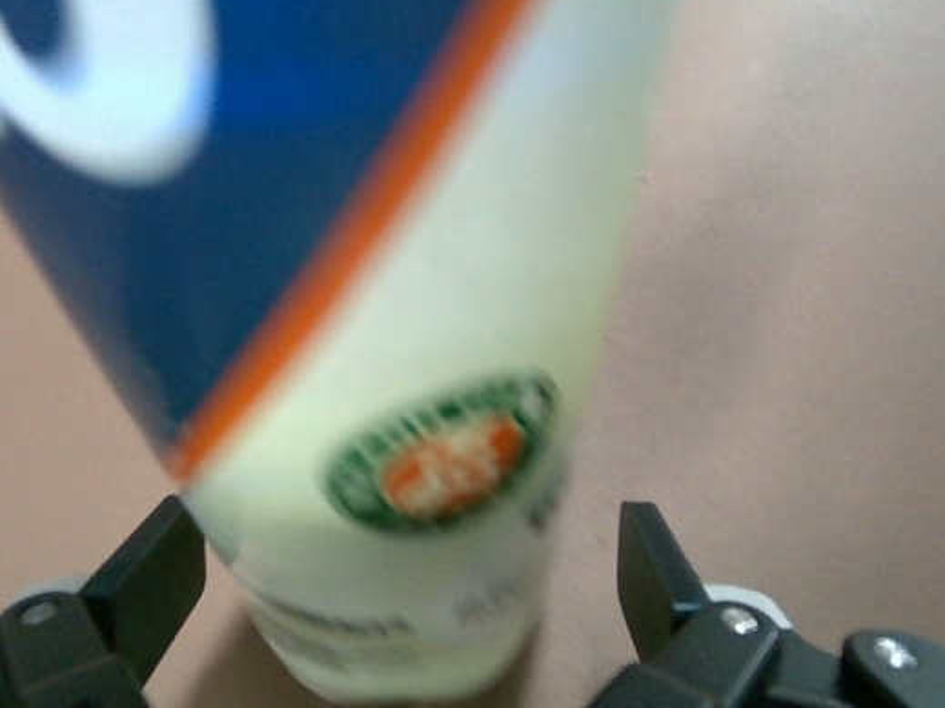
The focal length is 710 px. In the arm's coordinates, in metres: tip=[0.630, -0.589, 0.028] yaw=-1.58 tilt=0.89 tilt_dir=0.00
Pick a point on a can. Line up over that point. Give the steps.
Can: pixel (361, 237)
Spot straight below the gripper: (419, 588)
Gap right in the image ~ 0.005 m (measured parallel to the ground, though from here the point appears left of the landing spot)
Gap up in the image ~ -0.028 m (measured parallel to the ground, though from here the point appears above the landing spot)
Image right, in the arm's axes = (cos(yaw), sin(yaw)) = (cos(-1.58), sin(-1.58)) = (-0.009, -1.000)
Image up, in the arm's axes = (-sin(yaw), cos(yaw)) = (1.000, -0.009)
Move = gap right * image right + gap up * image up = 0.005 * (-0.009, -1.000) + (-0.028) * (1.000, -0.009) = (-0.028, -0.005) m
Goal = tip + move = (0.630, -0.589) + (-0.028, -0.005) = (0.602, -0.594) m
Distance to move = sqrt((-0.028)**2 + (-0.005)**2) = 0.028 m
Lined up before the move (within 0.02 m)? 0.028 >= 0.02, so no
